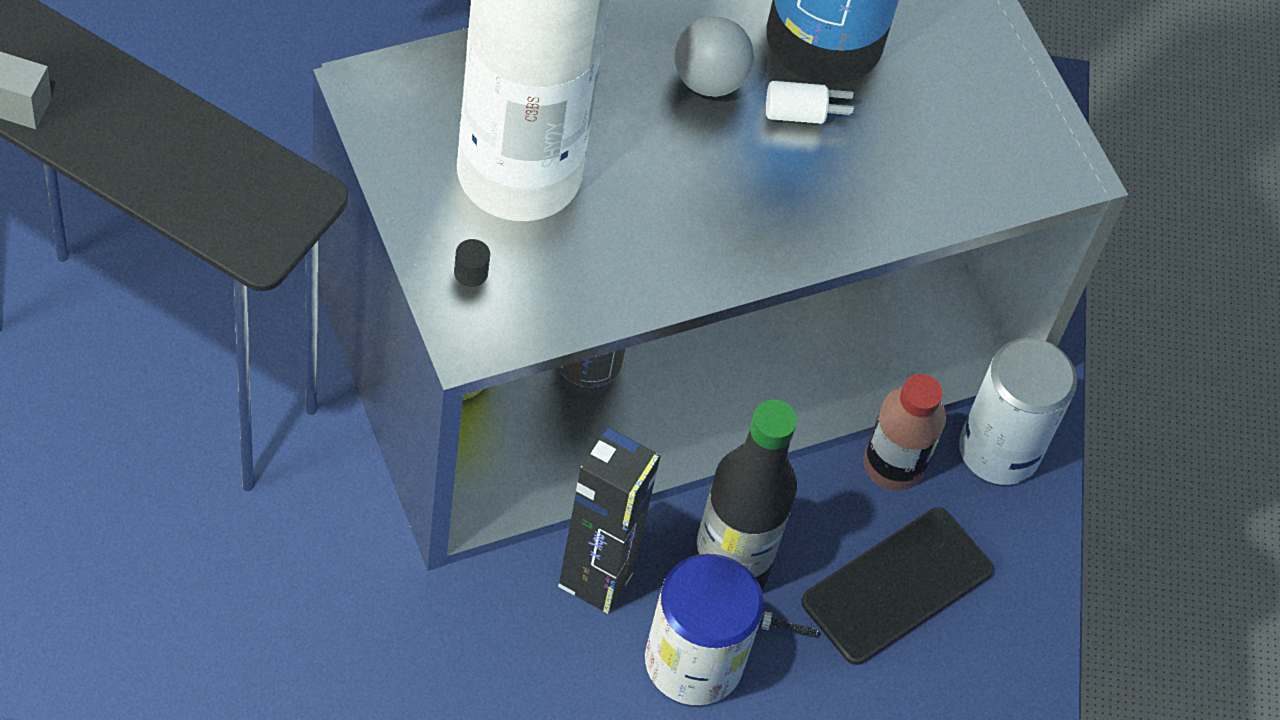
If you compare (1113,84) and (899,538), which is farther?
(1113,84)

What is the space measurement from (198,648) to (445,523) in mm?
203

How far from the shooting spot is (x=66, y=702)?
1.917 metres

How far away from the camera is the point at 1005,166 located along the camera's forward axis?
1915 millimetres

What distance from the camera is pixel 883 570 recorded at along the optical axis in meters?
2.034

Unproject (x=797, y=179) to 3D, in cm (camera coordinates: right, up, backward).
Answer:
(11.2, 12.8, -189.0)

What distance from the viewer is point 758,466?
73.32 inches

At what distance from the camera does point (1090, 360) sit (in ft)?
9.754

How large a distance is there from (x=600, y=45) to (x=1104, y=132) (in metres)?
1.529

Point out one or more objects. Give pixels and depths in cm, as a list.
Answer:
- bottle [906,434]: 201.1 cm

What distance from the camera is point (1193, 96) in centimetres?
318.2

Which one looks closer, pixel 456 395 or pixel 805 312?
pixel 456 395

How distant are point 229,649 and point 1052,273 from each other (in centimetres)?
68.0

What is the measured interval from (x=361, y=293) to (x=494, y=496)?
0.193m

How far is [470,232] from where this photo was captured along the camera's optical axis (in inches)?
72.32

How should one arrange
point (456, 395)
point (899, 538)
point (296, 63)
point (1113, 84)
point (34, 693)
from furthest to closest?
point (1113, 84)
point (296, 63)
point (899, 538)
point (34, 693)
point (456, 395)

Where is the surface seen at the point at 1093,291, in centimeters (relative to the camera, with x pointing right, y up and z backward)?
(51.4, 7.8, -302.1)

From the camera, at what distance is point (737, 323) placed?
83.72 inches
